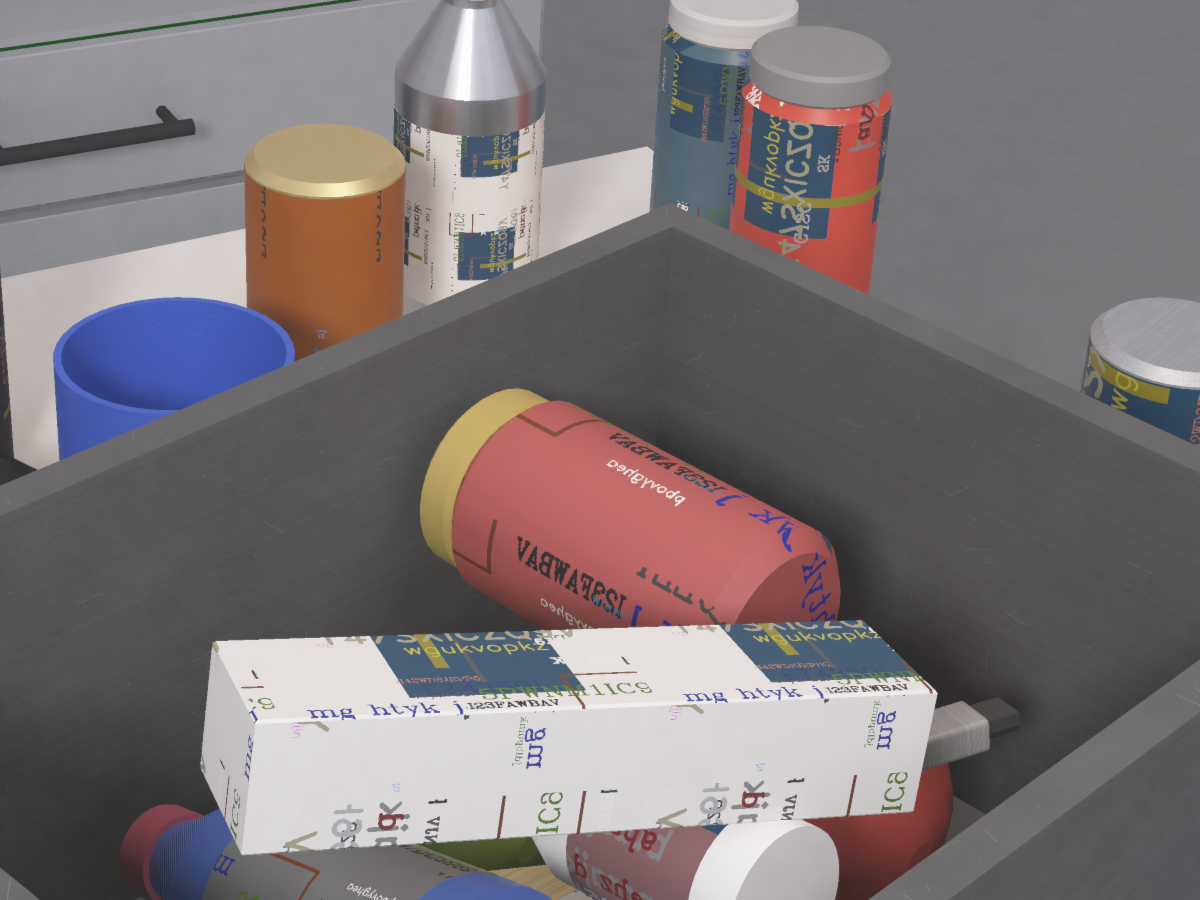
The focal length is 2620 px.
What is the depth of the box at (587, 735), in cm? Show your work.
True span ≈ 19.6 cm
Opposite edges: (202, 748), (930, 725)
Span in the image = √((930 - 202)² + (748 - 725)²) = 728 px
Distance from the camera = focal length × true span / span in the image = 2620 × 19.6 / 728 = 70.5 cm
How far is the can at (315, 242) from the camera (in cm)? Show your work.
True span ≈ 6.4 cm
Opposite edges: (246, 242), (403, 242)
Span in the image = 403 - 246 = 157 px
Distance from the camera = focal length × true span / span in the image = 2620 × 6.4 / 157 = 106.8 cm
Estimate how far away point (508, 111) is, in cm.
114.7
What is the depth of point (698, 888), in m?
0.70
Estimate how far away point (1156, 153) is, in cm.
298.9
